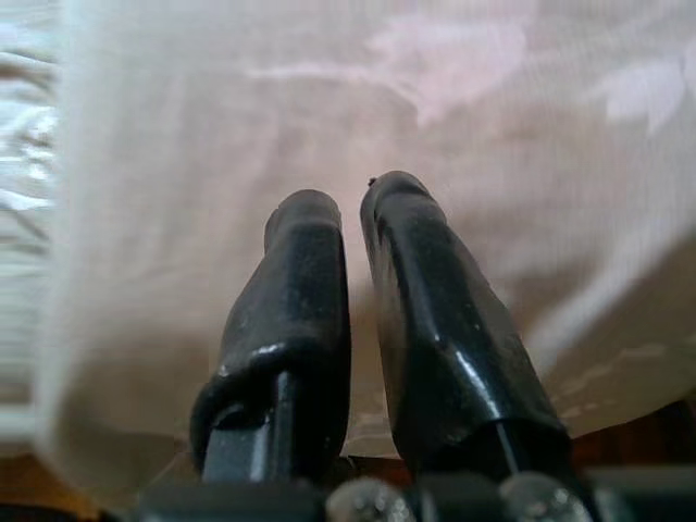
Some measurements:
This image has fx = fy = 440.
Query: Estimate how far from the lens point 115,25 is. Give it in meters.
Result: 0.173 meters
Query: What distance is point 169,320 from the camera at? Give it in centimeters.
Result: 15.5 centimeters
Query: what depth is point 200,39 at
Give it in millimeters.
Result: 161 millimeters
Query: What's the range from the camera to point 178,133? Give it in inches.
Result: 6.1 inches
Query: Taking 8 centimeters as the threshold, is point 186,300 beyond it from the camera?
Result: yes
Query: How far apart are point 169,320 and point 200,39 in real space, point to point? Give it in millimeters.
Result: 105 millimeters
